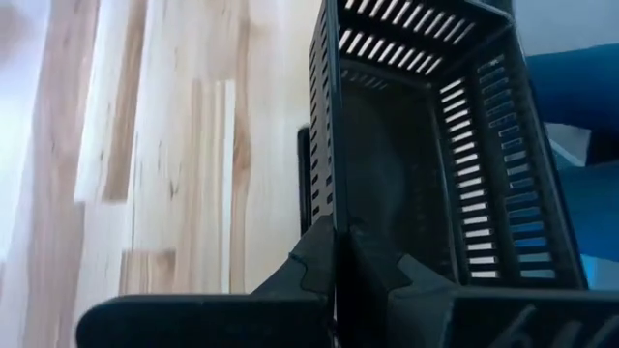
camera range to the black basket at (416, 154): 0.208 m
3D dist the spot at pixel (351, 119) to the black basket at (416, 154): 0.050 m
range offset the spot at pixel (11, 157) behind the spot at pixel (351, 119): 0.067 m
